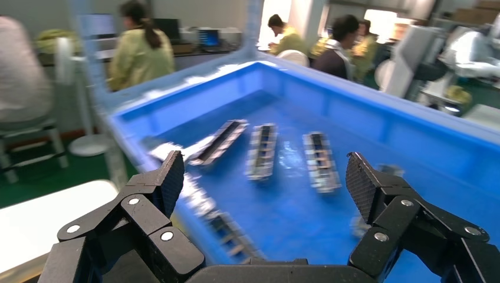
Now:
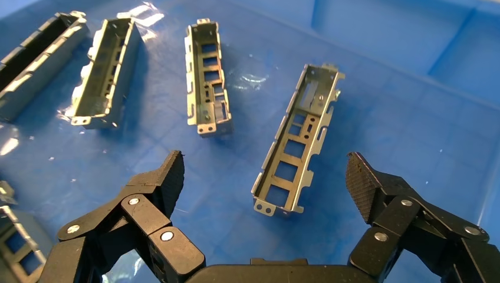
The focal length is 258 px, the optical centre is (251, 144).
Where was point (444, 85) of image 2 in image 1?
[485, 185]
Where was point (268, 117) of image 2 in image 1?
hidden
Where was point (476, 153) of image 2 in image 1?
out of view
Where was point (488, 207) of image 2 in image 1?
out of view
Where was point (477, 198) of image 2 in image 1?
out of view
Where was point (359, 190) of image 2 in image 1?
on the gripper
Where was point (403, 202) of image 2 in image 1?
on the gripper
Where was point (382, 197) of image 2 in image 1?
on the gripper
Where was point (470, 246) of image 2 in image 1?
on the gripper
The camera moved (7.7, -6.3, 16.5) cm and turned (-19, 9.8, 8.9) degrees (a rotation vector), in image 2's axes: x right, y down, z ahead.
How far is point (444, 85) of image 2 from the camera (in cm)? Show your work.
Same point in image 1: (485, 185)
Lens distortion: small
Corrected for the turn = (485, 185) rotated by (19, -9.8, -8.9) degrees = (416, 69)
Shift in x = 416 − 444 = -28 px
Pixels from centre = 416 − 251 = 165 px
Depth = (focal length × move right − pixels from centre × move ahead) / shift = (258 × 7.7 − 165 × 16.5) / (-28) = (1986.6 − 2722.5) / (-28) = -735.9 / (-28) = 26.3 cm
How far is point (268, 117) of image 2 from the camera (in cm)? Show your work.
Same point in image 1: hidden, so can't triangulate
Depth by eye ≈ 25.7 cm
